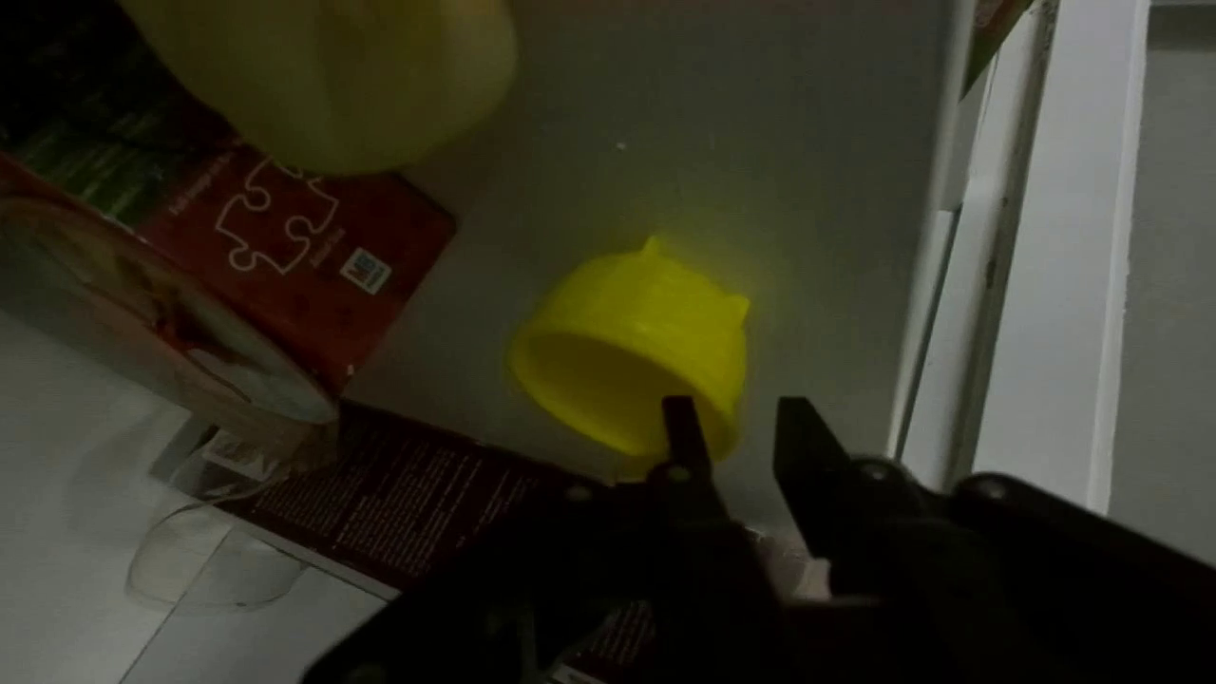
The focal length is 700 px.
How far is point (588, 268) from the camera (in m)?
0.161
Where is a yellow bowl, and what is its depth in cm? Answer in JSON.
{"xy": [631, 335], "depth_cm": 14.3}
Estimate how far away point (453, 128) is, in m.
0.101
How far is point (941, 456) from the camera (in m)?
0.356
